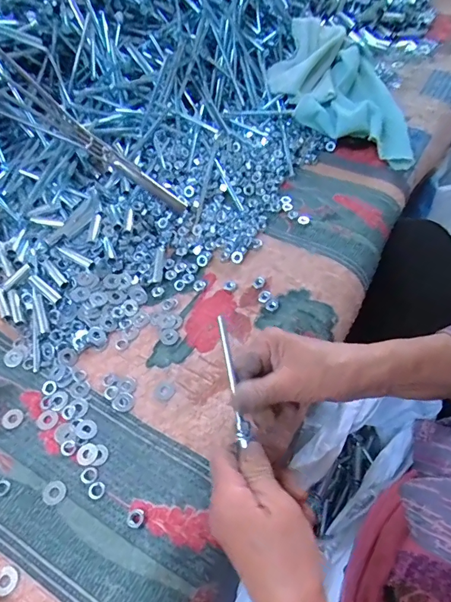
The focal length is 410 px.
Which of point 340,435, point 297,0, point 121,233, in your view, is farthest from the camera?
point 297,0

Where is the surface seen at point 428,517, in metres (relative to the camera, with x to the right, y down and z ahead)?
(0.132, 0.141, 0.269)

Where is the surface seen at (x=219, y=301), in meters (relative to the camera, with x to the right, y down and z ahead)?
(-0.006, 0.000, 0.466)

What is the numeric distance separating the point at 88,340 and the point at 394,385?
297 millimetres

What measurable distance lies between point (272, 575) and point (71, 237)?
1.292 feet

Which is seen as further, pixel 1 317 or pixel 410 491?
pixel 1 317

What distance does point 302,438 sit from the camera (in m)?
0.470

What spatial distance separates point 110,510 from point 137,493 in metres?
0.025

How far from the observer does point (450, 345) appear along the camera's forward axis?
0.347m

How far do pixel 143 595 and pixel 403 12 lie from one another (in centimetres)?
90.7

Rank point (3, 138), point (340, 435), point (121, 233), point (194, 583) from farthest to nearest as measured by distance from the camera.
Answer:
1. point (3, 138)
2. point (121, 233)
3. point (340, 435)
4. point (194, 583)

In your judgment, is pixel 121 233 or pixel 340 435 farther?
pixel 121 233

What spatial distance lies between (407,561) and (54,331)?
0.375m

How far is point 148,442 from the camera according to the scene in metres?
0.381

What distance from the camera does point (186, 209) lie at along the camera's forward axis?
526 mm

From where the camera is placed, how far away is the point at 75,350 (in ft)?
1.398

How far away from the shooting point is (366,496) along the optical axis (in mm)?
427

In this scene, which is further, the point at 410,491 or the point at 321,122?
the point at 321,122

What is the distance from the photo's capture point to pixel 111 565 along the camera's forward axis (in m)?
0.324

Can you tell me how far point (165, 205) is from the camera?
0.514 meters

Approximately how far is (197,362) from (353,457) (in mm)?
240

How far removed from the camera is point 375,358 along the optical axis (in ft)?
1.078

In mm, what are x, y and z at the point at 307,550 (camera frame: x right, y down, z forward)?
(50, 154, 256)
